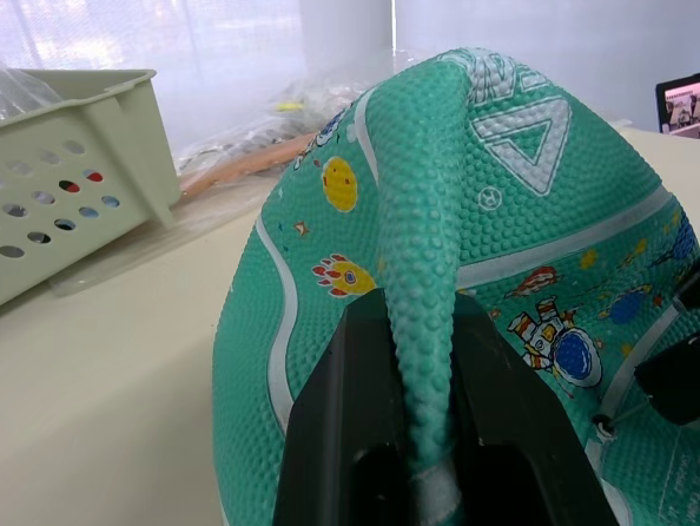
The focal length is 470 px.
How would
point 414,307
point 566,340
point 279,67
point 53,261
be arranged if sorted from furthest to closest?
point 279,67
point 53,261
point 566,340
point 414,307

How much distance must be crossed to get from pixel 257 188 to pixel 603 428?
0.360 metres

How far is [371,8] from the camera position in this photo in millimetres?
806

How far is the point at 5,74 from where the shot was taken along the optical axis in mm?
321

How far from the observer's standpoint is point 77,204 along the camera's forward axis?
1.015 ft

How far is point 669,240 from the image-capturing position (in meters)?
0.141

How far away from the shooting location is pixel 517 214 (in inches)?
4.55

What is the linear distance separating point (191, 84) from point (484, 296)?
612 mm

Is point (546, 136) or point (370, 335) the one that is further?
point (546, 136)

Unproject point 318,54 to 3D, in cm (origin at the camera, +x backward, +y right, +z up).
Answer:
(-75.6, -5.2, 34.1)

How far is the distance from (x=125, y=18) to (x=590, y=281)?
602mm

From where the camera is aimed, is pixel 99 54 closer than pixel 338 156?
No

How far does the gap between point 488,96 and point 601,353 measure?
3.32 inches

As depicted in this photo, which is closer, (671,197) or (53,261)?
(671,197)

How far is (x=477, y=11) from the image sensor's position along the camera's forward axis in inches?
33.80

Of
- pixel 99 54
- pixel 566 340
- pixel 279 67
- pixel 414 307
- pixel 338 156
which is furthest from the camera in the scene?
pixel 279 67

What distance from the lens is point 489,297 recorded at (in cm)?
11.8

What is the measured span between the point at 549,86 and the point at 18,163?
29.5 cm

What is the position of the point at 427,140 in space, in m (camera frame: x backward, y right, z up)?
(-0.079, 0.013, 0.021)

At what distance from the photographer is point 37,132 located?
0.925 ft

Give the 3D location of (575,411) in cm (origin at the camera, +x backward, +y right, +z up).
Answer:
(-12.8, 6.3, -4.1)

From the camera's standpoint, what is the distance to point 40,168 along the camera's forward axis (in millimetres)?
286
